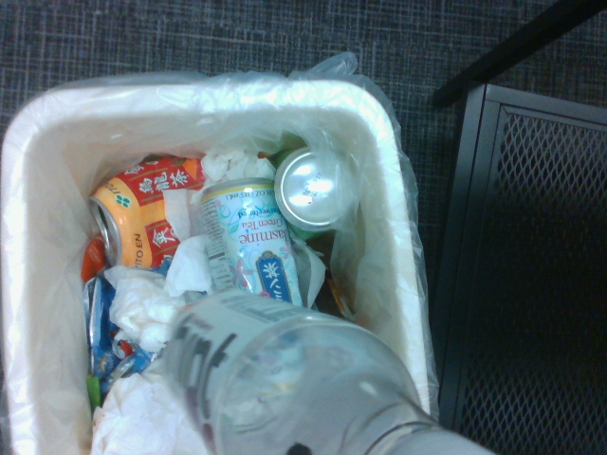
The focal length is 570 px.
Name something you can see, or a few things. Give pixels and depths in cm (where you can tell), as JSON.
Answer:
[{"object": "orange can", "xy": [143, 203], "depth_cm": 41.6}, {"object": "can seen end-on", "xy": [315, 188], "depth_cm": 38.1}, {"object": "pale printed can", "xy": [251, 242], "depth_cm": 39.6}, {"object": "bin", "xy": [398, 246], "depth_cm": 34.7}, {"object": "bottle", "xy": [285, 380]}]

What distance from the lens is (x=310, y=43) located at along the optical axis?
74.5cm

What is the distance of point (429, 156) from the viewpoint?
762mm

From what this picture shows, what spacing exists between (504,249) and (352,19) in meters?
0.354

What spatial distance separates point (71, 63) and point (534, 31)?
52.7 cm

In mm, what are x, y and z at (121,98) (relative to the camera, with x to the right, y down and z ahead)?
(-105, -71, 333)

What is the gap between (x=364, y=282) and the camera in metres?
0.397

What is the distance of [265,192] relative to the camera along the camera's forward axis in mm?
394

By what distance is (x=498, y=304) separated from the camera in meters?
0.631

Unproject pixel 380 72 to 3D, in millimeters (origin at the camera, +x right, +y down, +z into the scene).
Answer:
(100, -195, 755)

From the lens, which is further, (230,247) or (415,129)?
(415,129)

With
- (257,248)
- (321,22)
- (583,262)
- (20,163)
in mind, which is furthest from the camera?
(321,22)

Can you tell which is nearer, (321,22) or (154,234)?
(154,234)

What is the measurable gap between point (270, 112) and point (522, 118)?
380 mm

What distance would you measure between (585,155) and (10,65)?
0.677 meters

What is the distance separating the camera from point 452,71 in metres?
0.767

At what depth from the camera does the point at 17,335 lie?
1.102 feet

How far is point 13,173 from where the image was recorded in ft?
1.076
